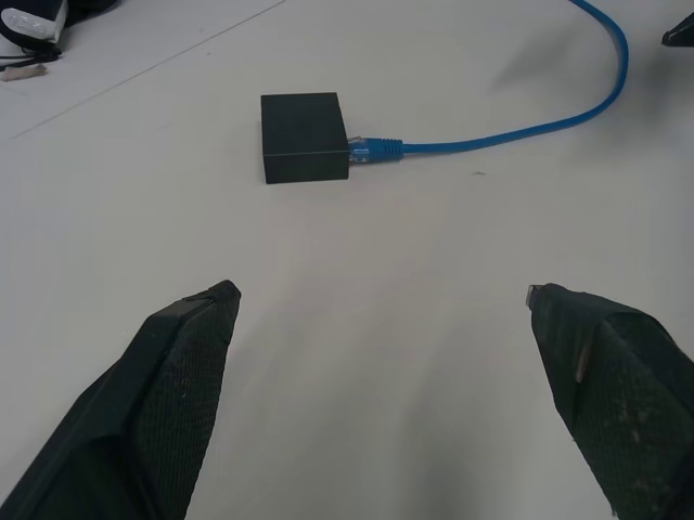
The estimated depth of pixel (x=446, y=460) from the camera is 5.4 inches.
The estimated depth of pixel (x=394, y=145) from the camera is 9.1 inches.
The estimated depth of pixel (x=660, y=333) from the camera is 2.7 inches.
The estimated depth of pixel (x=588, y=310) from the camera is 3.0 inches.
